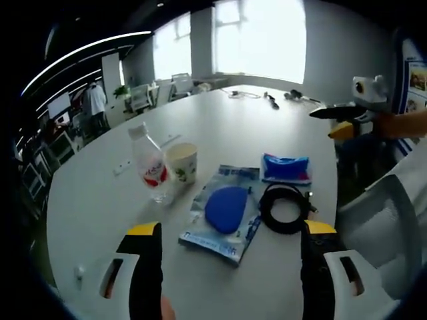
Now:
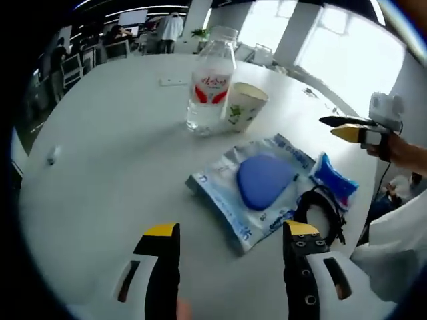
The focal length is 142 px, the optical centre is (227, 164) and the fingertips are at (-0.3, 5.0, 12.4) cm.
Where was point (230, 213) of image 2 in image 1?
[215, 244]
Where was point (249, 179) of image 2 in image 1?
[215, 215]
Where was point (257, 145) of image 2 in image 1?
[209, 186]
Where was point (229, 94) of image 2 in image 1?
[169, 164]
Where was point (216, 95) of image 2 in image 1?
[160, 175]
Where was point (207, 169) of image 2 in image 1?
[186, 227]
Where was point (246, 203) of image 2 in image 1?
[222, 231]
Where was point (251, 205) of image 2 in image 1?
[226, 231]
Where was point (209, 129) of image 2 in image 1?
[171, 195]
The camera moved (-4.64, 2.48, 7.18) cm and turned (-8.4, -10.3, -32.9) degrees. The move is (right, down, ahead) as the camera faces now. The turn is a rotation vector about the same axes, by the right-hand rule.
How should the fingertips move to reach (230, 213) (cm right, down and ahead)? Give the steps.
Match in image 1: (215, 244)
Lens distortion: too large to triangulate
Estimated depth ~ 15.3 cm
Right of the camera ~ 0.3 cm
Down from the camera ~ 5.5 cm
From the fingertips = (right, down, depth) - fingertips = (0.3, 5.5, 15.3) - (-0.3, 5.0, 12.4) = (0.6, 0.5, 2.9) cm
Between the fingers? no
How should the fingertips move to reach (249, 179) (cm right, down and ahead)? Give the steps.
Match in image 1: (215, 215)
Lens distortion: too large to triangulate
Estimated depth ~ 19.2 cm
Right of the camera = (x - centre x) * depth / focal length = (249 - 227) * 19.2 / 142 = 3.0 cm
Down from the camera = (y - centre y) * depth / focal length = (179 - 164) * 19.2 / 142 = 2.0 cm
From the fingertips = (right, down, depth) - fingertips = (3.0, 2.0, 19.2) - (-0.3, 5.0, 12.4) = (3.3, -3.0, 6.8) cm
Between the fingers? no
